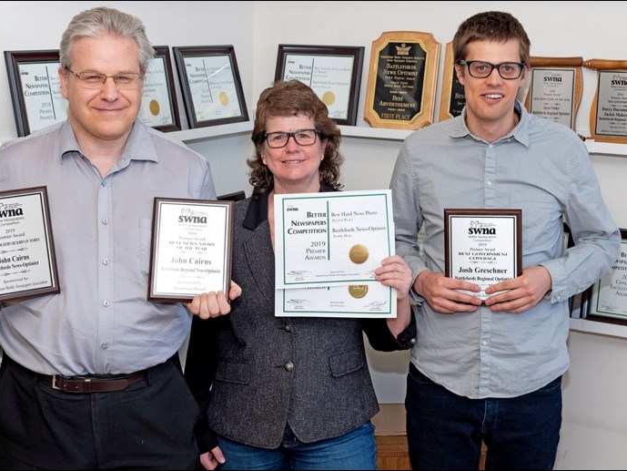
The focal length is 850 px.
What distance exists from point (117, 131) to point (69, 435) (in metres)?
0.74

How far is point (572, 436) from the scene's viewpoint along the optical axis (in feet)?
11.1

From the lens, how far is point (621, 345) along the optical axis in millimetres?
3222

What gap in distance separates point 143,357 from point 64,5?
1.30 m

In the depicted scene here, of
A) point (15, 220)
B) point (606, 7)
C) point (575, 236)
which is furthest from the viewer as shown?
point (606, 7)

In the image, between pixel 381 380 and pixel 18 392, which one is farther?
pixel 381 380

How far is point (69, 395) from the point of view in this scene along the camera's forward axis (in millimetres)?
2021

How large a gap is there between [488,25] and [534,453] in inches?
45.8

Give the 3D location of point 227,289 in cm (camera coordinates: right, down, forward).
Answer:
(-21, 13, 207)

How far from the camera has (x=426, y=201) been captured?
7.87 ft

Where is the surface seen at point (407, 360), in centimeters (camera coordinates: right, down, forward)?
(38, 51, 350)

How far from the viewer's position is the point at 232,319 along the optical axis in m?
2.21

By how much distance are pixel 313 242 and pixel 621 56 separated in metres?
1.59

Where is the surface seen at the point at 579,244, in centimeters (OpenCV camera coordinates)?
(75, 3, 241)

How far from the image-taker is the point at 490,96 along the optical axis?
2249mm

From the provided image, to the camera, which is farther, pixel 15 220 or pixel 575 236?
pixel 575 236

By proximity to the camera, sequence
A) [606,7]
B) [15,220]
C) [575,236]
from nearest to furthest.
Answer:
[15,220], [575,236], [606,7]

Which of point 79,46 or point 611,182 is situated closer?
point 79,46

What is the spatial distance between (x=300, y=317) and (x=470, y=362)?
494 mm

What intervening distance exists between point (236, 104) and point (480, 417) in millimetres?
1724

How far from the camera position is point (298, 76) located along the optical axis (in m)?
3.53

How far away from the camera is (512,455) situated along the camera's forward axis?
2.33 meters

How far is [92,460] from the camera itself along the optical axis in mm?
2044
